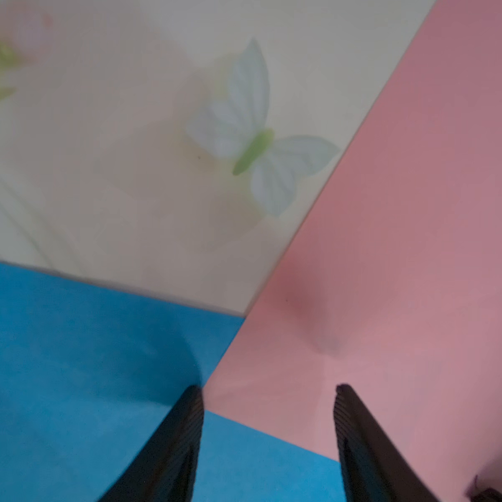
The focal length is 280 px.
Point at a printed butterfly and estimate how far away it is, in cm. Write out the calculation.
Location: (229, 128)
Edges: (227, 93), (310, 175)
Span in the image = sqrt((310 - 227)^2 + (175 - 93)^2) = 117 px
True span ≈ 3.4 cm
Distance from the camera = focal length * true span / span in the image = 280 * 3.4 / 117 = 8.1 cm
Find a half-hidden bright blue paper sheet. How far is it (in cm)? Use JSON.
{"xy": [36, 372], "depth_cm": 8.4}
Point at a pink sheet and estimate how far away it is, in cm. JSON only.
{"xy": [488, 232], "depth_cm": 11.8}
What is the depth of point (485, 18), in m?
0.10
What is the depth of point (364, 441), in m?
0.07
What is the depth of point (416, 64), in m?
0.10
